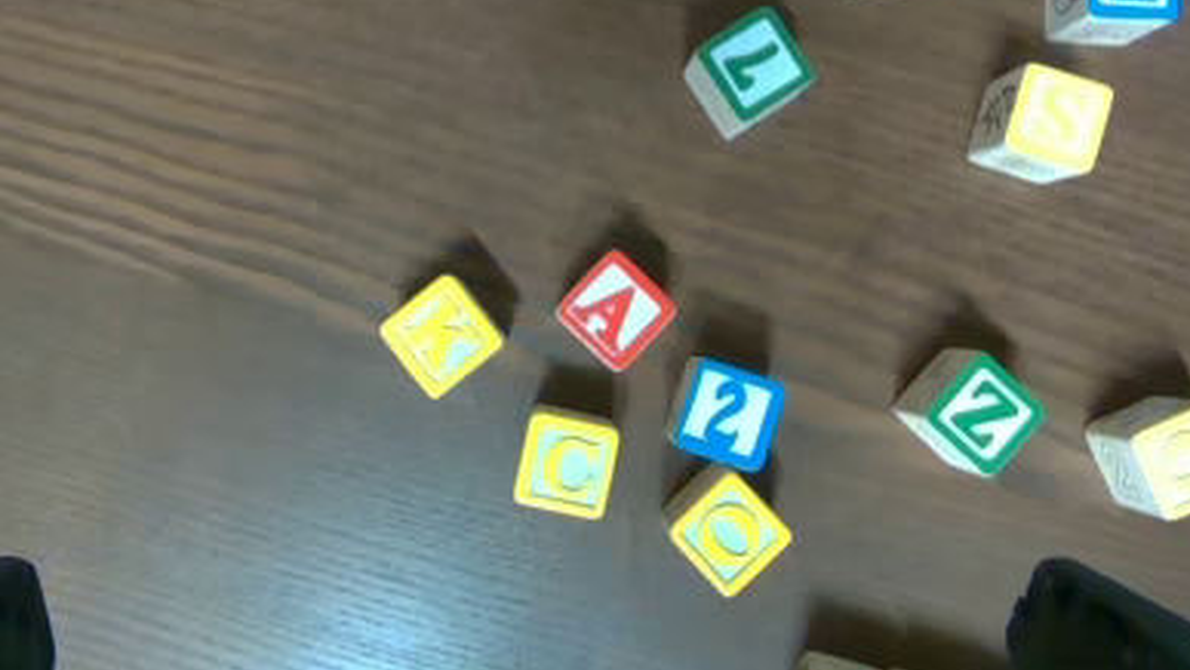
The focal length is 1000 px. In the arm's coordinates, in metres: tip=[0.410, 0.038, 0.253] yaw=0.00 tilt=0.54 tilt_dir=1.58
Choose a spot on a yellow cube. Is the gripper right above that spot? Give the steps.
Yellow cube: pixel (441, 336)
Going straight down, the gripper lands at: (520, 424)
Offset right in the picture: about -0.026 m
Offset up in the picture: about 0.030 m
Picture right, in the arm's axes = (cos(yaw), sin(yaw)) = (cos(0.00), sin(0.00)) = (1.000, 0.000)
Picture up, in the arm's axes = (-sin(yaw), cos(yaw)) = (0.000, 1.000)
Move = offset right * picture right + offset up * picture up = -0.026 * (1.000, 0.000) + 0.030 * (0.000, 1.000) = (-0.026, 0.030) m
Target = tip + move = (0.410, 0.038) + (-0.026, 0.030) = (0.384, 0.068) m
Distance to move = sqrt((-0.026)^2 + 0.030^2) = 0.040 m
Lined up (within 0.02 m)? 0.040 >= 0.02, so no
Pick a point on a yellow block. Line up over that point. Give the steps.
Yellow block: pixel (570, 444)
Going straight down, the gripper lands at: (520, 424)
Offset right in the picture: about 0.016 m
Offset up in the picture: about -0.004 m
Picture right, in the arm's axes = (cos(yaw), sin(yaw)) = (cos(0.00), sin(0.00)) = (1.000, 0.000)
Picture up, in the arm's axes = (-sin(yaw), cos(yaw)) = (0.000, 1.000)
Move = offset right * picture right + offset up * picture up = 0.016 * (1.000, 0.000) + (-0.004) * (0.000, 1.000) = (0.016, -0.004) m
Target = tip + move = (0.410, 0.038) + (0.016, -0.004) = (0.426, 0.034) m
Distance to move = sqrt(0.016^2 + (-0.004)^2) = 0.016 m
Lined up already (within 0.02 m)? 0.016 < 0.02, so yes
